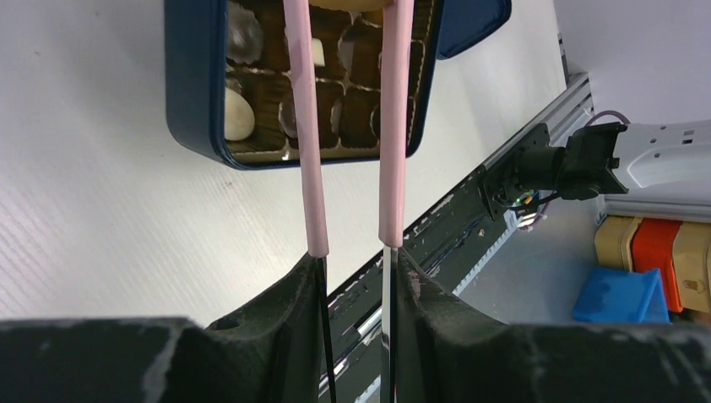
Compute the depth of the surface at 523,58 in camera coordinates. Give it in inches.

21.6 inches

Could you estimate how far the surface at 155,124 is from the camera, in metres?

0.261 metres

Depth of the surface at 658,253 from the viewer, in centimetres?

69.3 centimetres

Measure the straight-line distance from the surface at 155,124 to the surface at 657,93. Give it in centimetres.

79.0 centimetres

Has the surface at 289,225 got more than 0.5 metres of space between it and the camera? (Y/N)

N

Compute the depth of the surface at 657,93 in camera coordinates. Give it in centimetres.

63.6 centimetres

